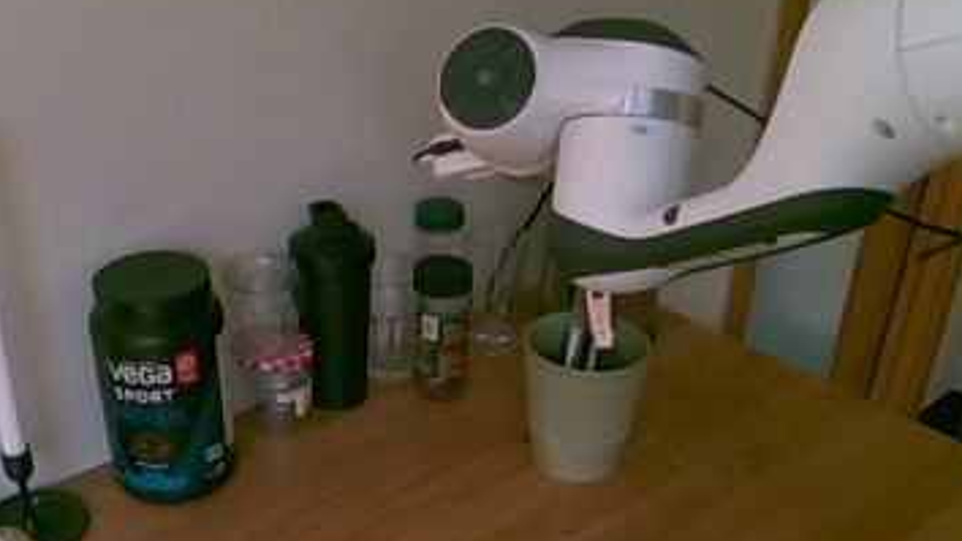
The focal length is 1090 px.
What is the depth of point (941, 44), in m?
0.477
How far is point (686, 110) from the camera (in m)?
0.708
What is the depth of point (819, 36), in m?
0.536
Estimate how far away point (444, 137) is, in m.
0.901
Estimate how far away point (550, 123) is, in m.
0.729
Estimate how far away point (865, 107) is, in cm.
51.7
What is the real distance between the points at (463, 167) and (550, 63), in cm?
20.5
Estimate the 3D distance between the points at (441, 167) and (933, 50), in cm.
45.9
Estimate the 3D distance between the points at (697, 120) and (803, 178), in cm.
16.7
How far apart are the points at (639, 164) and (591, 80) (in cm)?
6.3
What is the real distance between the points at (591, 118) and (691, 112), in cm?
6.4
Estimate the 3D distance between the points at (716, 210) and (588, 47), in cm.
15.6
